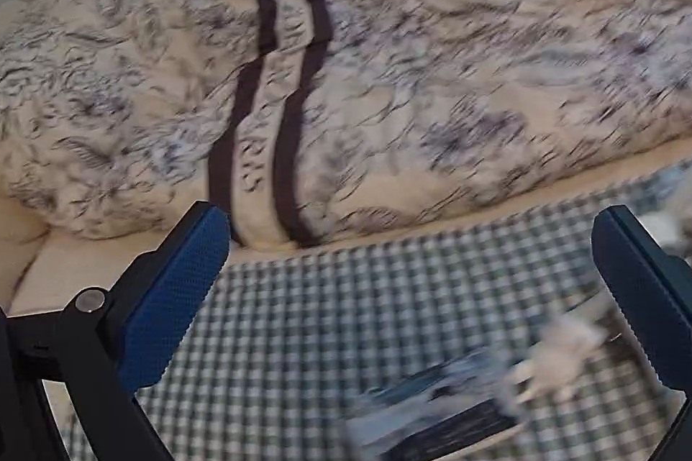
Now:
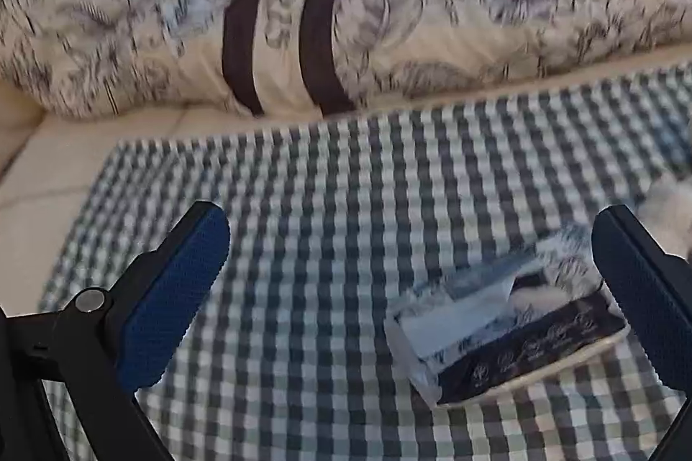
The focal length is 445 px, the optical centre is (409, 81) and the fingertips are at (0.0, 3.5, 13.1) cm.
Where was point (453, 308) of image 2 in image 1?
[390, 410]
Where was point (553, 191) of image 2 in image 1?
[478, 314]
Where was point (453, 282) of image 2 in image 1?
[396, 388]
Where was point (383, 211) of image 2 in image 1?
[343, 332]
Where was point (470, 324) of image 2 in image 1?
[402, 420]
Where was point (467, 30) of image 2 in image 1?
[408, 179]
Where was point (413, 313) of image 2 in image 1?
[362, 413]
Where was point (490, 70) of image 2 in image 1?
[429, 211]
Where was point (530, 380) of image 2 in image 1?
[449, 459]
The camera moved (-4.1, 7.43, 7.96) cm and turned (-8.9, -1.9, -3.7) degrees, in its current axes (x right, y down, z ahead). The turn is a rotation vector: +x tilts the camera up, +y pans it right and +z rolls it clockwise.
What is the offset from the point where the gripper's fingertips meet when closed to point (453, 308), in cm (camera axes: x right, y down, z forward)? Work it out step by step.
Same point in image 1: (390, 410)
Lens distortion: too large to triangulate
Depth by eye ≈ 18.9 cm
Right of the camera ≈ 2.1 cm
Down from the camera ≈ 10.7 cm
Offset = (right, down, depth) - fingertips = (2.1, 10.7, 18.9) - (0.0, 3.5, 13.1) = (2.1, 7.2, 5.8) cm
Would the fingertips close on that exact spot? no
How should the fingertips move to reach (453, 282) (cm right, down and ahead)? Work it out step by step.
Same point in image 1: (396, 388)
Lens distortion: too large to triangulate
Depth by eye ≈ 19.9 cm
Right of the camera ≈ 2.2 cm
Down from the camera ≈ 9.7 cm
Offset = (right, down, depth) - fingertips = (2.2, 9.7, 19.9) - (0.0, 3.5, 13.1) = (2.2, 6.2, 6.8) cm
Would the fingertips close on that exact spot? no
